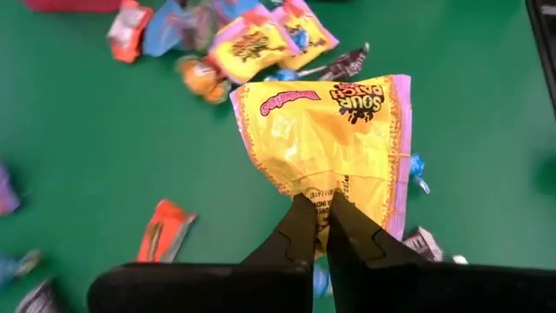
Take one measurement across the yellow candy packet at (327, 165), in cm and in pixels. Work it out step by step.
True size ≈ 6.3 cm
Edge pixels: (259, 169), (409, 161)
Size in pixels = √((409 - 259)² + (169 - 161)²) = 150 px
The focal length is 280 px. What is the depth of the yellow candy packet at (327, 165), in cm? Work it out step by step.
Distance from the camera = focal length · true size / size in pixels = 280 · 6.3 / 150 = 11.8 cm
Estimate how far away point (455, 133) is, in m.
0.29
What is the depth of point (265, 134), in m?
0.10
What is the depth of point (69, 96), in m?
0.29
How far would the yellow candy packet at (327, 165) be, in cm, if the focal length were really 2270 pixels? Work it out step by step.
Distance from the camera = focal length · true size / size in pixels = 2270 · 6.3 / 150 = 95.3 cm
